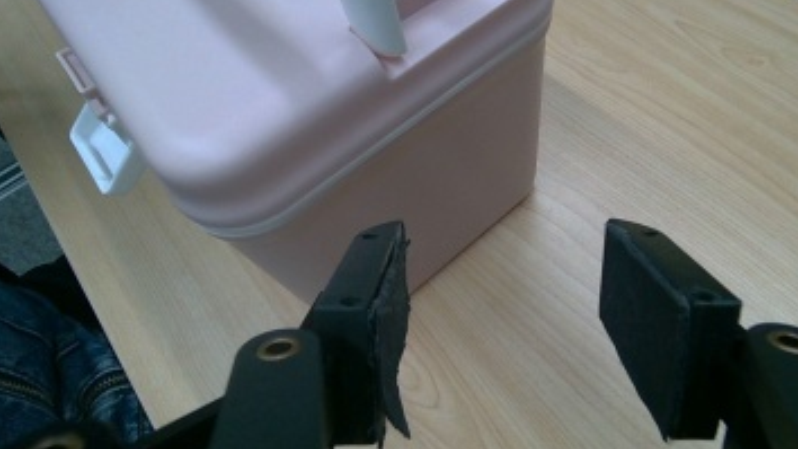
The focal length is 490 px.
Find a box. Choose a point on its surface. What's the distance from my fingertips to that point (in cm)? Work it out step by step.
Where the fingertips would meet: pixel (504, 251), depth: about 11.2 cm
Box: pixel (309, 138), depth: about 14.5 cm
Ahead = object depth - fingertip depth = 14.5 - 11.2 = 3.3 cm
Right of the fingertips: about -5.5 cm
Down from the fingertips: about -3.2 cm
Distance = sqrt(ahead^2 + right^2 + down^2) = sqrt(3.3^2 + (-5.5)^2 + (-3.2)^2) = 7.2 cm
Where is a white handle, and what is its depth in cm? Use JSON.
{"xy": [377, 19], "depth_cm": 13.9}
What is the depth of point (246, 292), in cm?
29.0
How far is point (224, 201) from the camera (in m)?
0.141
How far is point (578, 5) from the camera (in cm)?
37.2
